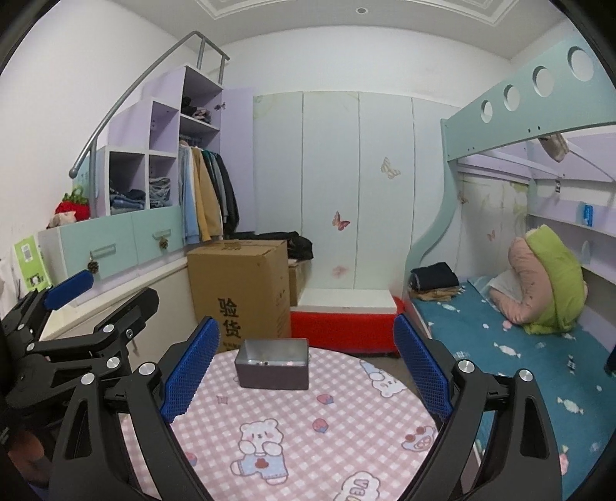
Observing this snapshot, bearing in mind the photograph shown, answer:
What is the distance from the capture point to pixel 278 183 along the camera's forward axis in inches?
65.82

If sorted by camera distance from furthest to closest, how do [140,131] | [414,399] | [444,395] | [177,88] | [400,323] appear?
[177,88]
[140,131]
[414,399]
[400,323]
[444,395]

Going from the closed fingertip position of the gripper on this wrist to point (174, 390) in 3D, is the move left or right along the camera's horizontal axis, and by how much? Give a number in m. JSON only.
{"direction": "left", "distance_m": 0.047}

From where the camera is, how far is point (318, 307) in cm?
151.1

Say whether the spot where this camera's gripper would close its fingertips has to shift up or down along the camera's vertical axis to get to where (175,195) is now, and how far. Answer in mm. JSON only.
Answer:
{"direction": "up", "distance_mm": 379}

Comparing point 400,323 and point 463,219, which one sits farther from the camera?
point 463,219

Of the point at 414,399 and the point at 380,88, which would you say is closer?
the point at 414,399

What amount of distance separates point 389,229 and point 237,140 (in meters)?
1.285

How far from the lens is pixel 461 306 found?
124.5cm

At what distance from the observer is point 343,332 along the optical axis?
1.461 m

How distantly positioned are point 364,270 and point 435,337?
2.667 ft

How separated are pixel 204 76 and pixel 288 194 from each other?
1.082m

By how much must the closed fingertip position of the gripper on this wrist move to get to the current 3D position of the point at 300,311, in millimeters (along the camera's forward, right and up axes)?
(1386, -25, -316)

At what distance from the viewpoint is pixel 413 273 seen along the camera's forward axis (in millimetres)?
1493

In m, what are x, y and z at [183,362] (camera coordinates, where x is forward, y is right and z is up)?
(0.077, -0.046, -0.041)

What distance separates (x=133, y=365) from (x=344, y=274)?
1482 millimetres

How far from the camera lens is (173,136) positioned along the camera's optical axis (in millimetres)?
1093

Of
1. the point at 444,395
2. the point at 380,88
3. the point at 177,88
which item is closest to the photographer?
the point at 444,395

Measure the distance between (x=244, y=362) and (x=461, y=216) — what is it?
173.6 cm

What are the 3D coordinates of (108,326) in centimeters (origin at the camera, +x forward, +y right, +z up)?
(8.9, -10.2, -3.7)

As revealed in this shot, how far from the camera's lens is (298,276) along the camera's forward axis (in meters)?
1.540

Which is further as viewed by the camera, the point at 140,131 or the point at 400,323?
the point at 140,131

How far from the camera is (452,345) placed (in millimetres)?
915

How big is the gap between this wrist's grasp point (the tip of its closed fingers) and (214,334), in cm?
5.0

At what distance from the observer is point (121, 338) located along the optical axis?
91 mm

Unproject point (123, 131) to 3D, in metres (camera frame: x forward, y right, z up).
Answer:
(0.870, -0.968, 0.673)

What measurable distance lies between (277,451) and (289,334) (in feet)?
3.788
